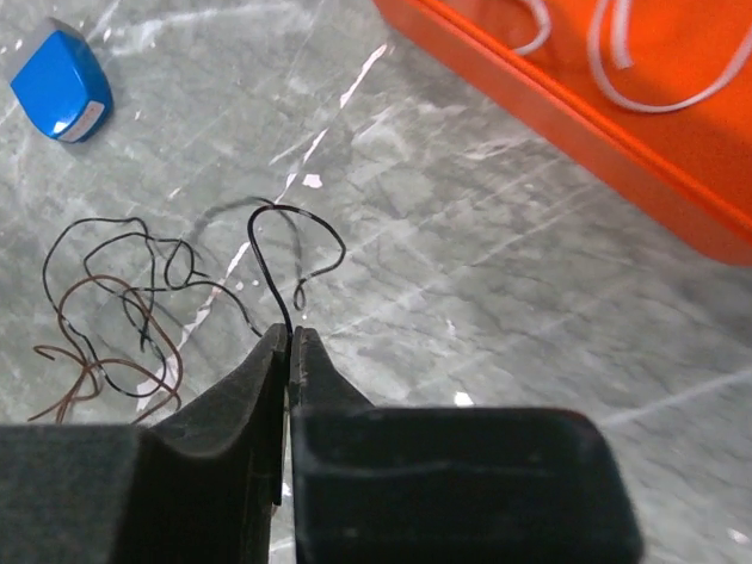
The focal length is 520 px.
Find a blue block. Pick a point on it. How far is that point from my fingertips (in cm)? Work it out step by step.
Where the fingertips would meet: pixel (293, 340), depth ~ 14.9 cm
Blue block: pixel (56, 78), depth ~ 25.8 cm
Ahead = object depth - fingertip depth = 25.8 - 14.9 = 10.9 cm
Right of the fingertips ~ -12.3 cm
Down from the fingertips ~ -11.8 cm
Total distance = sqrt(ahead**2 + right**2 + down**2) = sqrt(10.9**2 + (-12.3)**2 + (-11.8)**2) = 20.2 cm
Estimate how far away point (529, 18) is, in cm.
19.0
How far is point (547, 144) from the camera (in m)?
0.193
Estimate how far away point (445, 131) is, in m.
0.206
